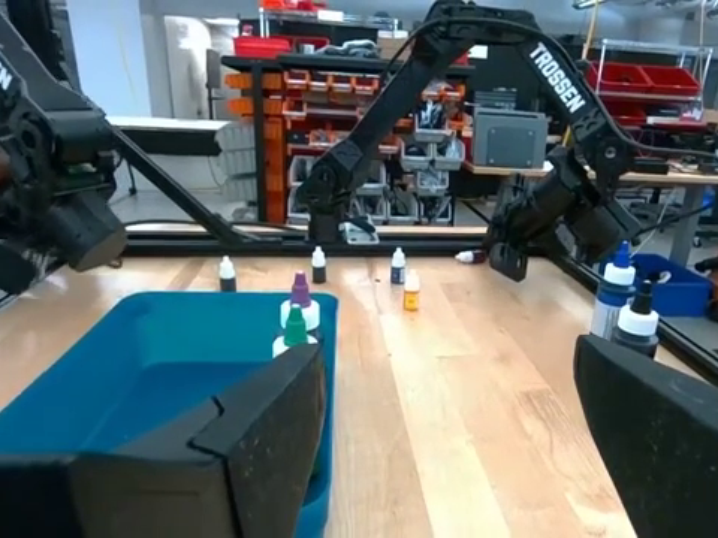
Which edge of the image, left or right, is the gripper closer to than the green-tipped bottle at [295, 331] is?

Right

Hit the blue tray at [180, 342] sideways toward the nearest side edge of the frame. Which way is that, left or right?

Left

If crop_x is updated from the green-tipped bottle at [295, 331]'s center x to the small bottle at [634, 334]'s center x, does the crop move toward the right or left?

Right

